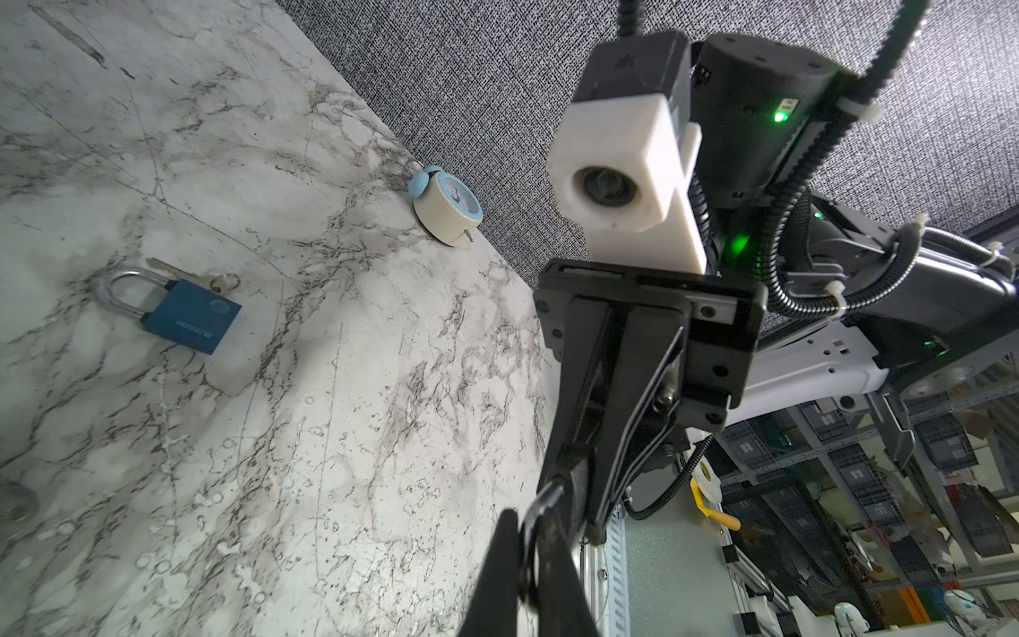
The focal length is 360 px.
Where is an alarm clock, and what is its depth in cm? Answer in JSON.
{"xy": [447, 208], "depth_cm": 45.4}
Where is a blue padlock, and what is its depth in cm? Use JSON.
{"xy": [192, 317], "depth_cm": 21.9}
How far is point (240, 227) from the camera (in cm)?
28.4
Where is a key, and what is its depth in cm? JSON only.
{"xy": [221, 284], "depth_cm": 25.3}
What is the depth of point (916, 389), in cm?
35.2
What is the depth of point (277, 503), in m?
0.217
